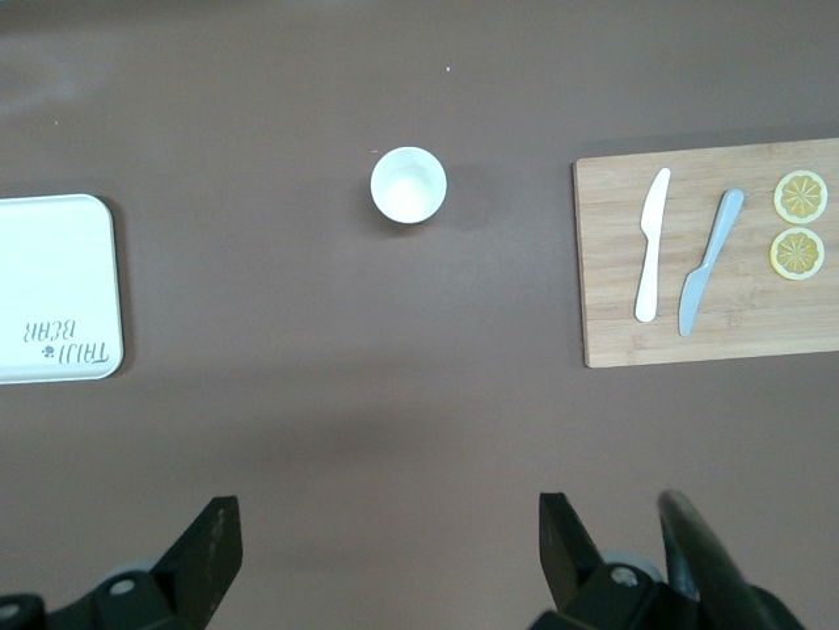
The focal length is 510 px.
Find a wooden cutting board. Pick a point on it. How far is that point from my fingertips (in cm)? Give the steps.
Where the fingertips would meet: at (389, 502), depth ≈ 16.4 cm
Wooden cutting board: at (755, 314), depth ≈ 57.8 cm
Forward = object depth − fingertip depth = 57.8 − 16.4 = 41.4 cm
Right of the fingertips ≈ 39.4 cm
Down from the fingertips ≈ -6.3 cm
Total distance = √(forward² + right² + down²) = √(41.4² + 39.4² + (-6.3)²) = 57.5 cm
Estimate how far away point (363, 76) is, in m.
0.59
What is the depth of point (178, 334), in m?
0.61
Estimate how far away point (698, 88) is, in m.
0.58
